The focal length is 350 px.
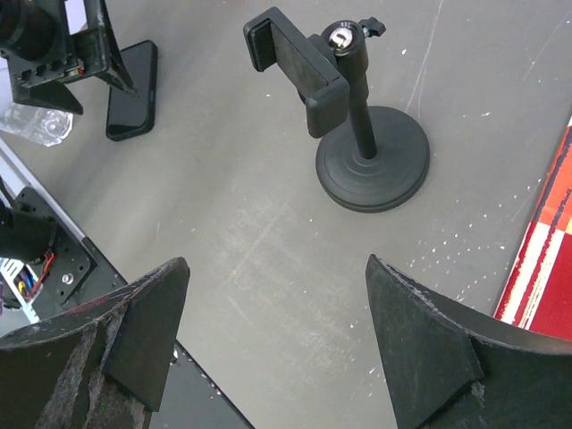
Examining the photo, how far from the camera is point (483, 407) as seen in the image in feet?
0.213

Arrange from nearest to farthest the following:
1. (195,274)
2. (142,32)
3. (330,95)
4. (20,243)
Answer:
1. (330,95)
2. (195,274)
3. (20,243)
4. (142,32)

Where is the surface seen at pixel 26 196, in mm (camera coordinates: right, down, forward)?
(-384, -31, 513)

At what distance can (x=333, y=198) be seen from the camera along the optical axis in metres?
0.358

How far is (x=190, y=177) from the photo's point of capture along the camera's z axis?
1.420 feet

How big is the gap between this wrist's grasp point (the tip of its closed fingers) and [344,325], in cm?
20.5

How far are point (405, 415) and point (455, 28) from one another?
1.303ft

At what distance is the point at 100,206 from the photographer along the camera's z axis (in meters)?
0.472

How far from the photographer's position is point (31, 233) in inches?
17.16

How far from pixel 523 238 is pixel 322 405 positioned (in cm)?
23.0

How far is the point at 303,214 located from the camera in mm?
371

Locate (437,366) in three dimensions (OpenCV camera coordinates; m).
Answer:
(0.036, 0.036, 0.083)

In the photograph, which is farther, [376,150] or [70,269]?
[70,269]

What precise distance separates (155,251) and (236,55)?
0.273 meters

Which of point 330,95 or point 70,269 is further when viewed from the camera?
point 70,269

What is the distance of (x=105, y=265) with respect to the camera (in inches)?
17.32

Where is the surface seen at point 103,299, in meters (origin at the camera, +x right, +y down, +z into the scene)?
(-0.052, 0.023, 0.098)

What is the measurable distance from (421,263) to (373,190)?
0.264 ft

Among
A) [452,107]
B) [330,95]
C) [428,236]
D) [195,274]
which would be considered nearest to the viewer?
[330,95]

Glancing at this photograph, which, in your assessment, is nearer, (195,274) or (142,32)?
(195,274)

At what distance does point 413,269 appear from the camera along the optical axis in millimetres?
320

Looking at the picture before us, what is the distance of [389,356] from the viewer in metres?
0.119

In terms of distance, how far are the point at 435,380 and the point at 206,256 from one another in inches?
13.26

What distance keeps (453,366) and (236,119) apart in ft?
1.314

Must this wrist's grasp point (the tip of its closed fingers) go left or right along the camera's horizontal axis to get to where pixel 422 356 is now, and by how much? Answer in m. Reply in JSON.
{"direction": "right", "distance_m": 0.040}

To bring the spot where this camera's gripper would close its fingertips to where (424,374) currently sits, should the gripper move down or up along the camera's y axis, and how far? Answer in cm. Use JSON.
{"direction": "down", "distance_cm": 2.1}

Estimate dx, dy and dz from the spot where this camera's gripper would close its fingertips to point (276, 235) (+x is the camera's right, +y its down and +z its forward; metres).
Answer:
(-0.006, -0.001, 0.225)
